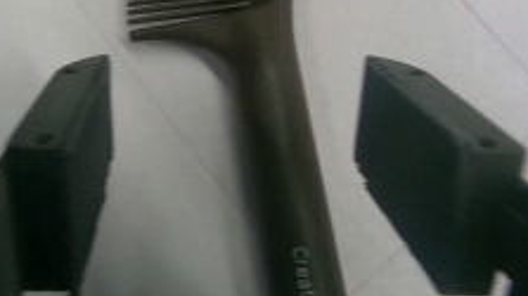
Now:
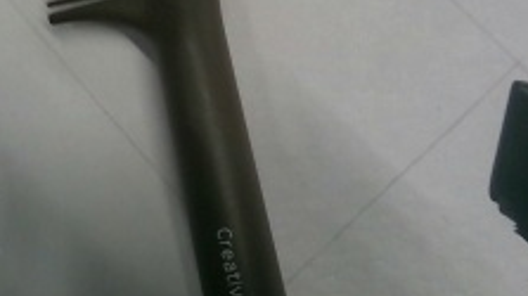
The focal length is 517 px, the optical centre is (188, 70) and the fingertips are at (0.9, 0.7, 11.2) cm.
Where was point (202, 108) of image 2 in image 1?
[279, 132]
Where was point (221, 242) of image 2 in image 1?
[296, 261]
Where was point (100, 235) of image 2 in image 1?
[166, 248]
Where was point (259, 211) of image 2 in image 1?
[326, 233]
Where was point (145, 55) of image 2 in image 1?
[218, 78]
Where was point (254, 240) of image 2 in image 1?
[325, 257]
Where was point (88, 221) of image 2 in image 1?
[155, 233]
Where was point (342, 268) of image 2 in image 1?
[393, 291]
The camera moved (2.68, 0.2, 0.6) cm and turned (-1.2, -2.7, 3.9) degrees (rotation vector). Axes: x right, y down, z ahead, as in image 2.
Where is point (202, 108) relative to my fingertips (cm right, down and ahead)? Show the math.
Match in image 1: (279, 132)
Lens distortion: small
Corrected for the turn = (279, 132) rotated by (1.2, 2.7, -3.9) degrees = (308, 114)
Parallax in x = 308 - 202 = 106 px
Pixels from centre = 308 - 188 = 120 px
Depth = (focal length · move right - pixels from centre · move ahead) / parallax = (517 · 2.68 - 120 · 0.6) / 106 = (1385.56 - 72) / 106 = 1313.56 / 106 = 12.4 cm
Right of the camera = (x - centre x) · depth / focal length = (202 - 188) · 12.4 / 517 = 0.3 cm
Down from the camera = (y - centre y) · depth / focal length = (108 - 70) · 12.4 / 517 = 0.9 cm
Offset = (right, down, depth) - fingertips = (0.3, 0.9, 12.4) - (0.9, 0.7, 11.2) = (-0.6, 0.2, 1.2) cm
Is that point where the fingertips would close? maybe
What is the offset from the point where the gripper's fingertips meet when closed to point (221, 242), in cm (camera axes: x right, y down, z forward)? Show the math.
Match in image 1: (296, 261)
Lens distortion: small
Corrected for the turn = (296, 261) rotated by (1.2, 2.7, -3.9) degrees = (333, 242)
Parallax in x = 333 - 221 = 112 px
Pixels from centre = 333 - 188 = 145 px
Depth = (focal length · move right - pixels from centre · move ahead) / parallax = (517 · 2.68 - 145 · 0.6) / 112 = (1385.56 - 87) / 112 = 1298.56 / 112 = 11.6 cm
Right of the camera = (x - centre x) · depth / focal length = (221 - 188) · 11.6 / 517 = 0.7 cm
Down from the camera = (y - centre y) · depth / focal length = (242 - 70) · 11.6 / 517 = 3.9 cm
Offset = (right, down, depth) - fingertips = (0.7, 3.9, 11.6) - (0.9, 0.7, 11.2) = (-0.2, 3.2, 0.4) cm
Is that point where the fingertips would close? no
